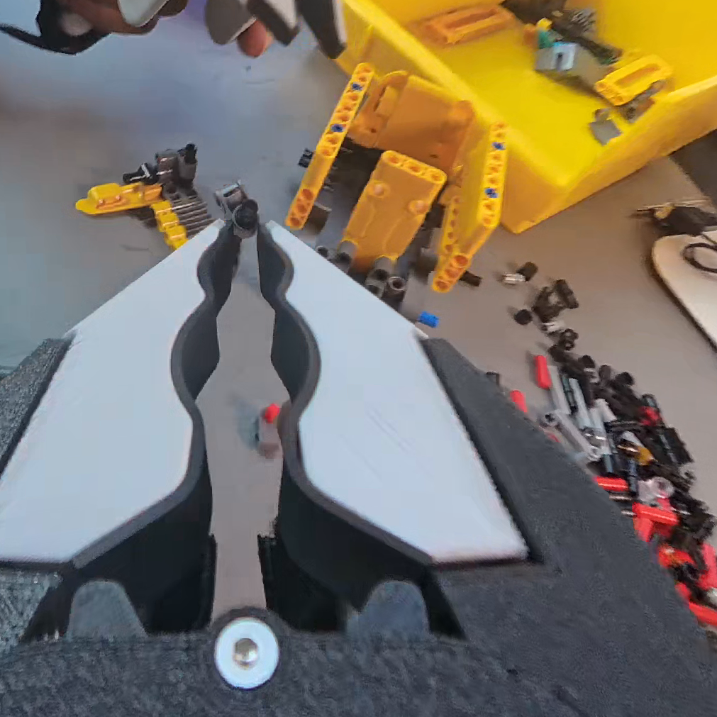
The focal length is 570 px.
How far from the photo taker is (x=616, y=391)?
293 mm

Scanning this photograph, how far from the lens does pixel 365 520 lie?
0.235 feet

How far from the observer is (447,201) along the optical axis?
28.0 cm

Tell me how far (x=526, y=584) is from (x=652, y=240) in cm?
35.4

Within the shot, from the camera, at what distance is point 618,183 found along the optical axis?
39.3 centimetres

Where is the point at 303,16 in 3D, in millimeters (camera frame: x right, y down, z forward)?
(-18, -107, 164)

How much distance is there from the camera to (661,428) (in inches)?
11.41

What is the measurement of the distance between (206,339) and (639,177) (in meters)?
0.388

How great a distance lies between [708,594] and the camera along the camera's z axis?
25.4cm

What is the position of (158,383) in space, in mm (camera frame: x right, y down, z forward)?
(-31, 3, 83)

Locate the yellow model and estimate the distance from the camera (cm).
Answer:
(399, 185), 20.3 cm

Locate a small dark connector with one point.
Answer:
[239,209]

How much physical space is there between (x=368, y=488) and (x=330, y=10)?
0.480ft

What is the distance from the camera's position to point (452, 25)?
1.384 feet

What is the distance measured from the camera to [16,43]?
27.1cm
